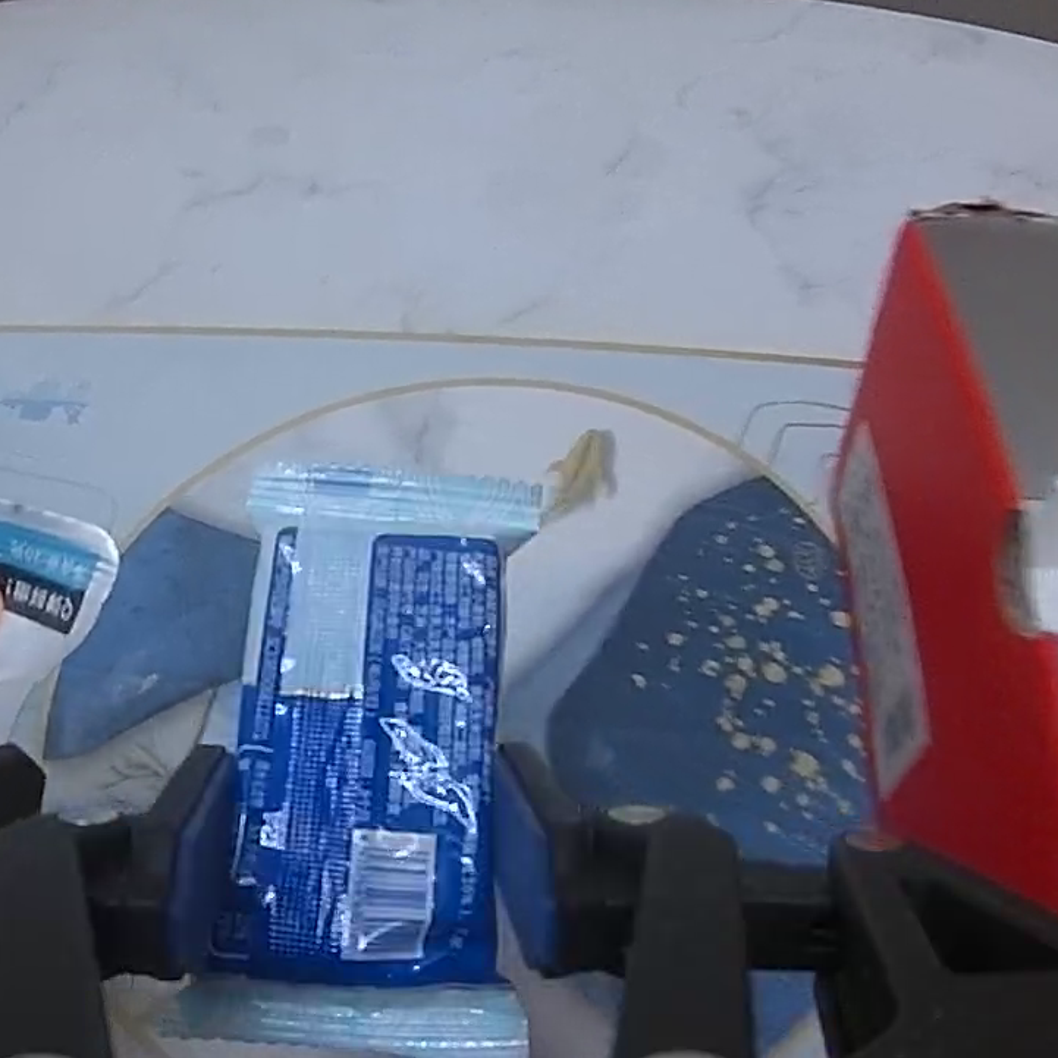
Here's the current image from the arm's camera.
### Does the blue packet at <361, 879> span less than 0.05 metres in width? True or false?
True.

### camera fixed. does the blue packet at <361, 879> move left or right to get centred horizontally?
Right.

